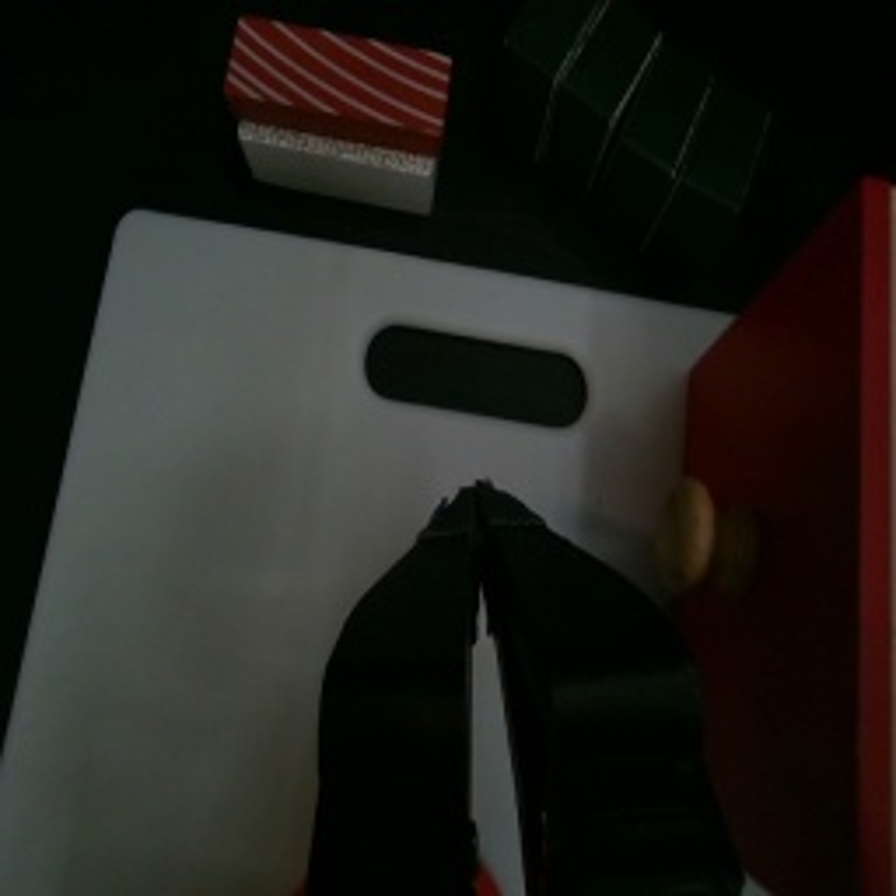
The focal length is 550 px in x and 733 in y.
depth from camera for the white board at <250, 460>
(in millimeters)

201

